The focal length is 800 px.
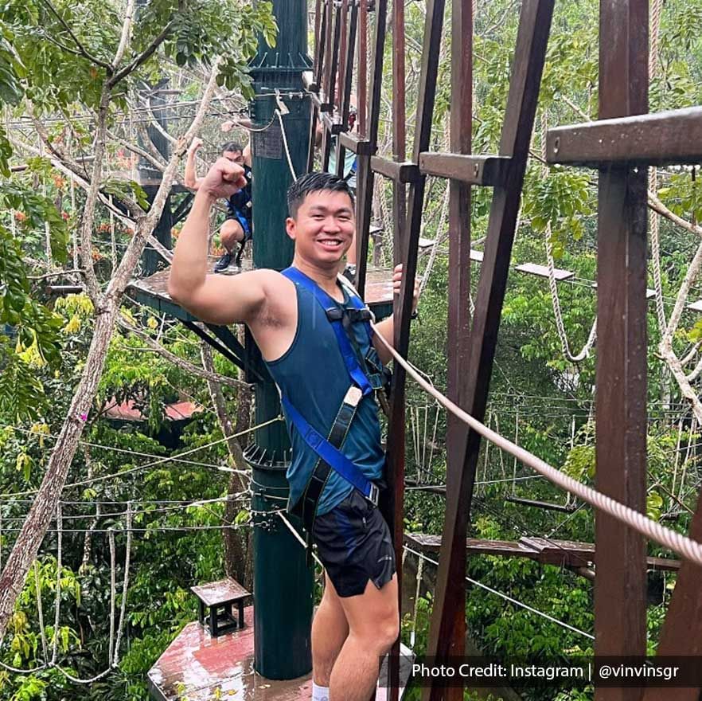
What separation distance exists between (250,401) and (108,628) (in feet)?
10.3

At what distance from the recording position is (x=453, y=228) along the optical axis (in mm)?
2172

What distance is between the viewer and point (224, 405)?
29.0 ft

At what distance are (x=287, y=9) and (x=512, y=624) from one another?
275 inches

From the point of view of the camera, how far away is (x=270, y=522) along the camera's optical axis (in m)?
4.62

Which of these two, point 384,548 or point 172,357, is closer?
point 384,548

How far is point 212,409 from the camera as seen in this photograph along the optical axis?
34.5ft

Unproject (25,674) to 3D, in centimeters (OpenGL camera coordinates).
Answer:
(-324, -322, -793)

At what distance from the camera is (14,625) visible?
755cm

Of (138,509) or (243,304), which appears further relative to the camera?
(138,509)

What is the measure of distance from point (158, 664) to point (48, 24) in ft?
11.9

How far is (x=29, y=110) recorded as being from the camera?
659cm

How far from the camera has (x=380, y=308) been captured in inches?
162

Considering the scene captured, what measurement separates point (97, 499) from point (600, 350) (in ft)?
30.1

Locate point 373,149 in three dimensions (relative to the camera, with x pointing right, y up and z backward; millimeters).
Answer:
(86, 759, -3010)

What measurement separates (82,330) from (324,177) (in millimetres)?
7833

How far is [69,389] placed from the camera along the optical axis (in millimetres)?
9344

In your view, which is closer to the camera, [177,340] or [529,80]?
[529,80]

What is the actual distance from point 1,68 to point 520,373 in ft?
28.9

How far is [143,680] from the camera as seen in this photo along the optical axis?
8219mm

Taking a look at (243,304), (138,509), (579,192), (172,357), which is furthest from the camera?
(138,509)

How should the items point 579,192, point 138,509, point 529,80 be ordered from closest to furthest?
point 529,80 < point 579,192 < point 138,509

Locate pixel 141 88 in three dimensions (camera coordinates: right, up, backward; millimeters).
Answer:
(-2555, 3195, -9711)
